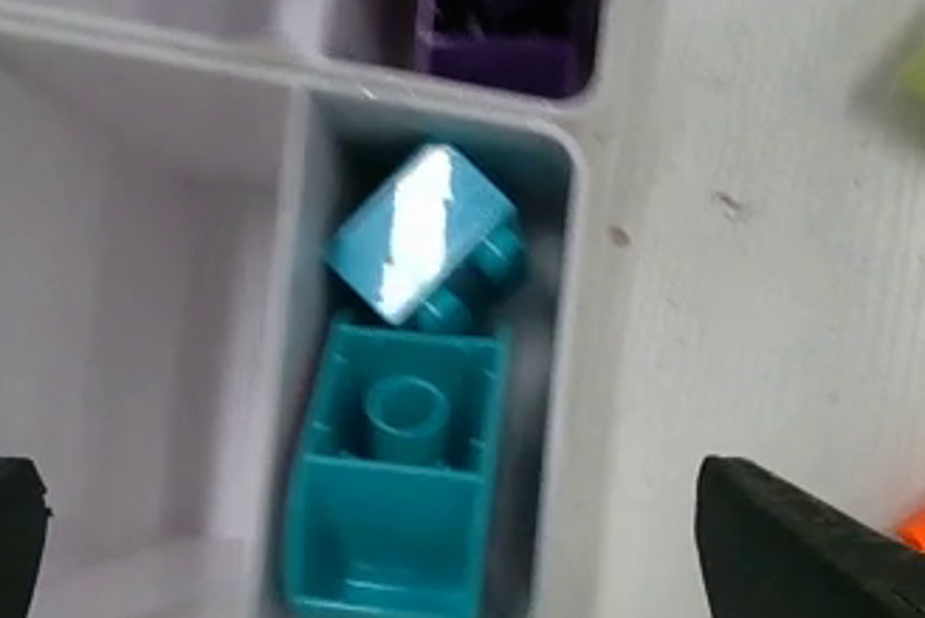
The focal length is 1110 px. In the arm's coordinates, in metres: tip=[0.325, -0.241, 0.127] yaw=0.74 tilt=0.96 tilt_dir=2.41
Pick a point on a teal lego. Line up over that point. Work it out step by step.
Teal lego: pixel (390, 486)
Where the gripper would land: (396, 473)
Gap right in the image ≈ -0.001 m
Gap up in the image ≈ -0.003 m
Image right, in the arm's axes = (cos(yaw), sin(yaw)) = (cos(0.74), sin(0.74)) = (0.738, 0.674)
Image up, in the arm's axes = (-sin(yaw), cos(yaw)) = (-0.674, 0.738)
Move = gap right × image right + gap up × image up = -0.001 × (0.738, 0.674) + (-0.003) × (-0.674, 0.738) = (0.001, -0.003) m
Target = tip + move = (0.325, -0.241) + (0.001, -0.003) = (0.326, -0.244) m
Distance to move = √(0.001² + (-0.003)²) = 0.003 m
Lined up before the move (within 0.02 m)? 0.003 < 0.02, so yes
